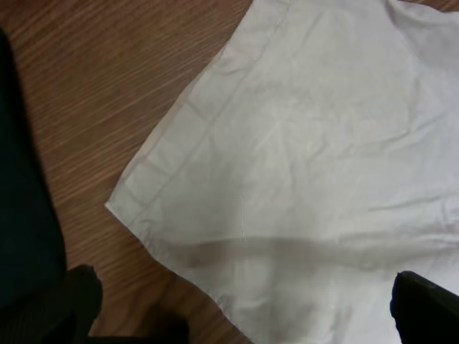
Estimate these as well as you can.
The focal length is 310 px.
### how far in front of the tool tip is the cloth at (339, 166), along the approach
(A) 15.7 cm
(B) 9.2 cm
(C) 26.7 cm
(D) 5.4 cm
(A)

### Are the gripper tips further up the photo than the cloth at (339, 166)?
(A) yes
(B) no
(B)

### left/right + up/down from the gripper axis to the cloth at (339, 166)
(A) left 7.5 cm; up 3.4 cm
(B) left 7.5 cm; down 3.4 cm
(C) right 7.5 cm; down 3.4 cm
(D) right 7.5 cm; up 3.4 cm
(C)

